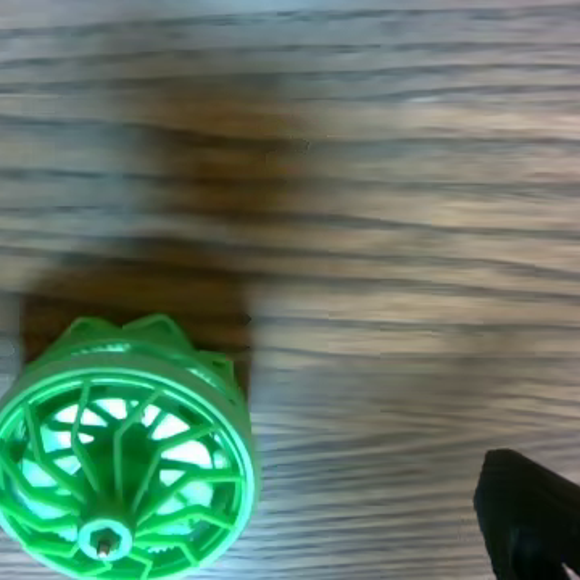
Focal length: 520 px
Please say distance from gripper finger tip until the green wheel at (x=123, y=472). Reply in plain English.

Straight-line range from the fingertips to the green wheel at (x=123, y=472): 18 mm.

